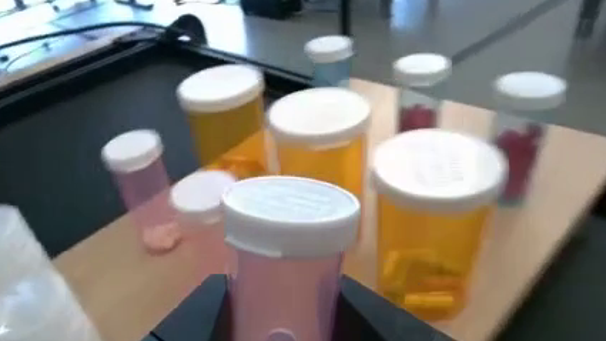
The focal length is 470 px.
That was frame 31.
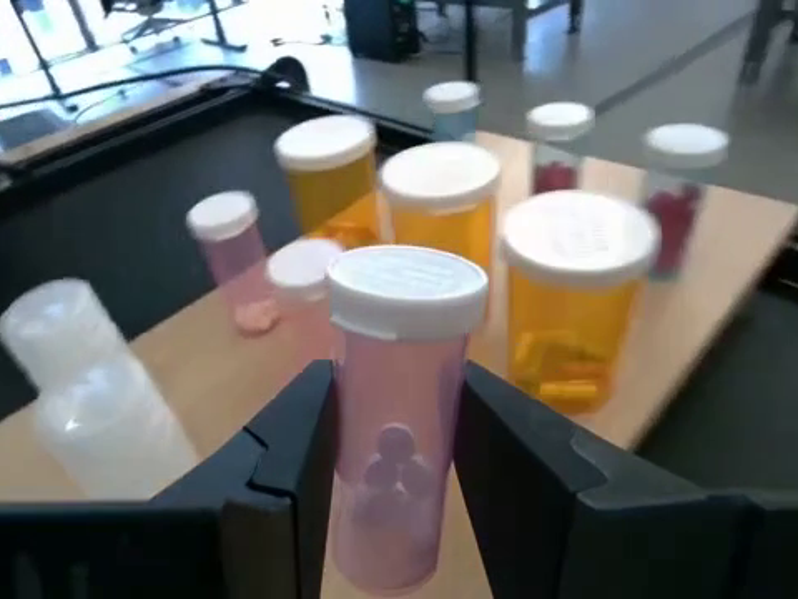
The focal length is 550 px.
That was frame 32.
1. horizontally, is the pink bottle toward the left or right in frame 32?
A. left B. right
A.
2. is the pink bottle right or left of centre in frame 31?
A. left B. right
A.
